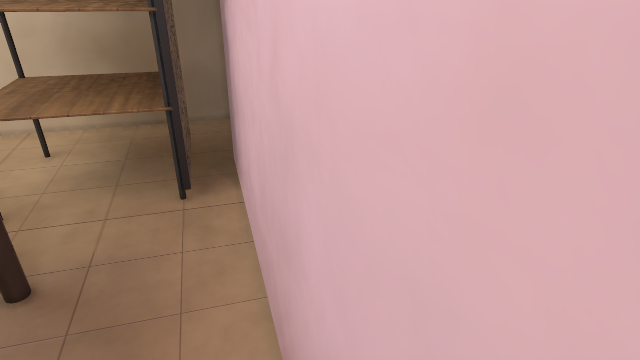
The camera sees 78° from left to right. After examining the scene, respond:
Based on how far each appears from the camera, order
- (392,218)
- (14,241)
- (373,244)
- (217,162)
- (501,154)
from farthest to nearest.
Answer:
(217,162) → (14,241) → (373,244) → (392,218) → (501,154)

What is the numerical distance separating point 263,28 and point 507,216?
24.00 inches

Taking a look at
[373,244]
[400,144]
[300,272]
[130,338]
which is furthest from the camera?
[130,338]

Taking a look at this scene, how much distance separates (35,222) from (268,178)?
4.169 feet

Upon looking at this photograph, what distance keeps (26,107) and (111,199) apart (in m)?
0.47

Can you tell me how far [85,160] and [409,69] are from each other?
227.1 centimetres

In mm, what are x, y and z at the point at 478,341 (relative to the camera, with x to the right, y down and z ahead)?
(75, 76, 187)

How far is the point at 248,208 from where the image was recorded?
1464mm

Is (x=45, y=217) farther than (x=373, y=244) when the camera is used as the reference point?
Yes

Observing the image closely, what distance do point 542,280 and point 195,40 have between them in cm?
261.4

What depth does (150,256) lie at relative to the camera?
1399mm

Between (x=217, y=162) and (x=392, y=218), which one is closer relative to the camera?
(x=392, y=218)

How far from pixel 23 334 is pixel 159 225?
567 mm

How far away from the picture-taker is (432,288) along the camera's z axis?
223 mm

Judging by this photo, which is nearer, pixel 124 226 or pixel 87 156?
pixel 124 226

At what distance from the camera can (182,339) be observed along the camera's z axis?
3.564 feet

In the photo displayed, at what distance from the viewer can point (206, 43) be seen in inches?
97.40

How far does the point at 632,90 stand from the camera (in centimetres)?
10.7

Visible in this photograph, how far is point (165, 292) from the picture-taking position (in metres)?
1.24

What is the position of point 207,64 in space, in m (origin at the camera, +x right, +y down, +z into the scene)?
(-0.718, -0.737, 2.531)

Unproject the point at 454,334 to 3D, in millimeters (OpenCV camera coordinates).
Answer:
(70, 80, 206)

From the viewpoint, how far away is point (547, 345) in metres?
0.15

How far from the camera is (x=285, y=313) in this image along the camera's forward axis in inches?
32.38
